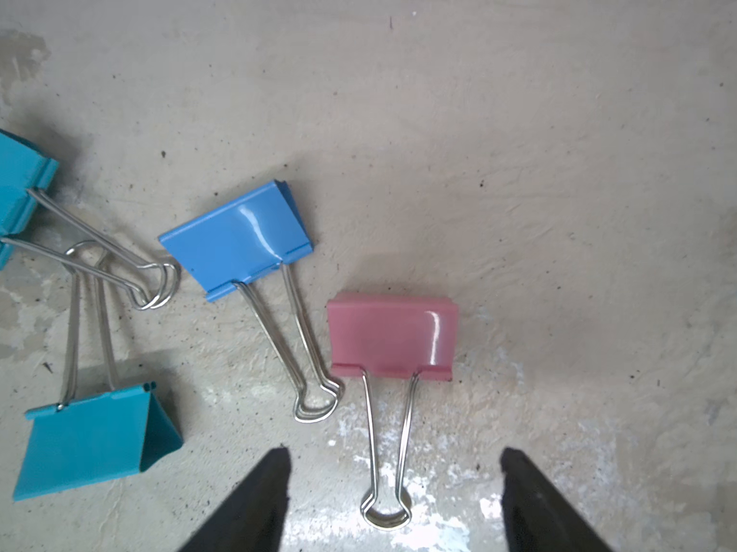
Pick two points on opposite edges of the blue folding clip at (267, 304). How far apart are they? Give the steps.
Real size ≈ 9.6 cm
Opposite edges: (220, 206), (323, 419)
Size in pixels = √((323 − 220)² + (419 − 206)²) = 237 px
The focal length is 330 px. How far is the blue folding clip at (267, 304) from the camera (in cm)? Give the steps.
Depth = focal length × real size / size in pixels = 330 × 9.6 / 237 = 13.4 cm
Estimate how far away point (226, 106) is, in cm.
15.3
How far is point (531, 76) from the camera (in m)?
0.151
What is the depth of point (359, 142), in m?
0.152
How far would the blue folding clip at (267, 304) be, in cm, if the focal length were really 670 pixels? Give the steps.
Depth = focal length × real size / size in pixels = 670 × 9.6 / 237 = 27.1 cm
